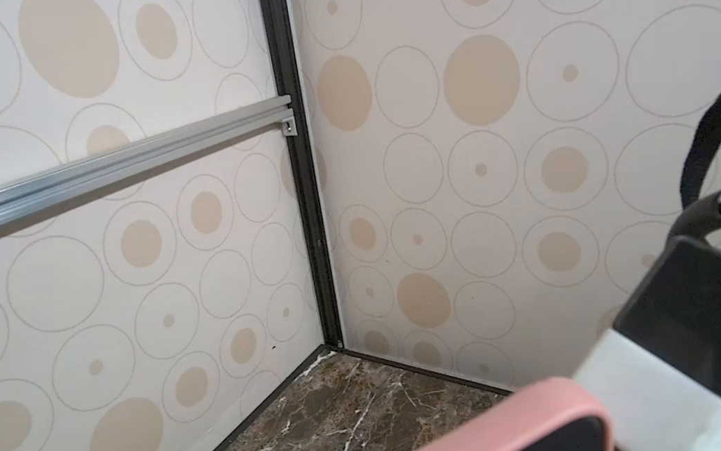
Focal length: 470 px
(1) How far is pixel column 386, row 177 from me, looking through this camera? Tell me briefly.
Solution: 0.792 meters from the camera.
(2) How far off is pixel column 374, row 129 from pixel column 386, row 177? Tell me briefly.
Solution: Roughly 0.073 meters in a straight line.
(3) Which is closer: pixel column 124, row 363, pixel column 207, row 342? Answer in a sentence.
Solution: I'd say pixel column 124, row 363.
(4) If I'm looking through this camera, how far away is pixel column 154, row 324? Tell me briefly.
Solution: Estimated at 0.639 meters.
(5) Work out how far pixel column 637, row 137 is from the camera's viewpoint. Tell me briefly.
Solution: 0.587 meters from the camera.
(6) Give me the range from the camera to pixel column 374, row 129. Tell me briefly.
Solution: Approximately 0.777 meters.
